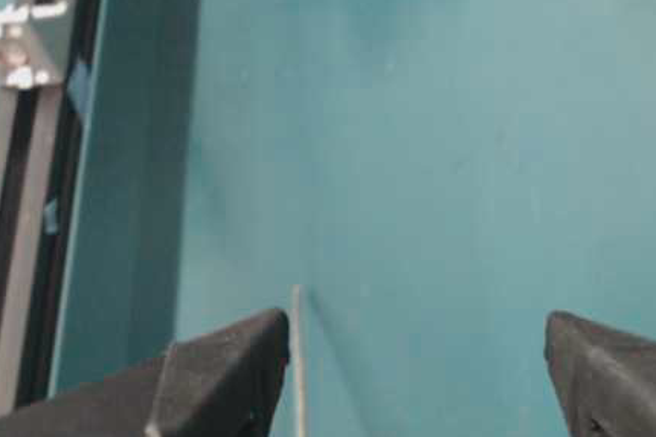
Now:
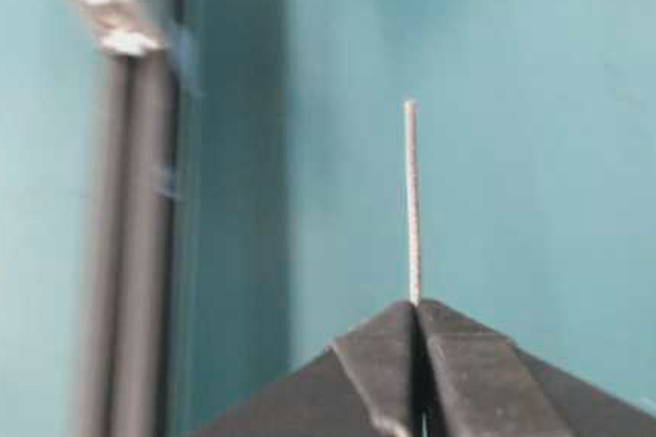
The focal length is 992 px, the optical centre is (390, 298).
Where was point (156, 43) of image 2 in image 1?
[48, 78]
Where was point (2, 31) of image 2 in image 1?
out of view
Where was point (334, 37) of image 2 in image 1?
[231, 79]
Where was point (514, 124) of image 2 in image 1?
[397, 177]
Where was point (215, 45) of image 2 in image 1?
[114, 77]
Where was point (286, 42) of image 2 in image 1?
[183, 80]
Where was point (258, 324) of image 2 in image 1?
[135, 356]
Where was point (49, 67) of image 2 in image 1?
out of view
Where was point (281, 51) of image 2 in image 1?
[178, 89]
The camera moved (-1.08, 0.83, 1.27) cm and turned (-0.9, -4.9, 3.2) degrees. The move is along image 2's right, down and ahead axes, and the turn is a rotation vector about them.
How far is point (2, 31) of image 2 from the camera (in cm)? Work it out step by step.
In image 1: out of view, so can't triangulate
Depth by eye ≈ 34.4 cm
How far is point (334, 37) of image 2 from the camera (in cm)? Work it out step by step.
In image 1: (231, 79)
Lens distortion: small
Corrected for the turn = (231, 79) rotated by (0.9, 4.9, -3.2) degrees = (304, 72)
Parallax in y = 72 − 37 = 35 px
Pixels from centre = 72 − 298 = -226 px
Depth = (focal length × move down − pixels from centre × move ahead) ÷ parallax = (992 × 0.83 − (-226) × 1.27) ÷ 35 = (823.36 − (-287.02)) ÷ 35 = 1110.38 ÷ 35 = 31.7 cm
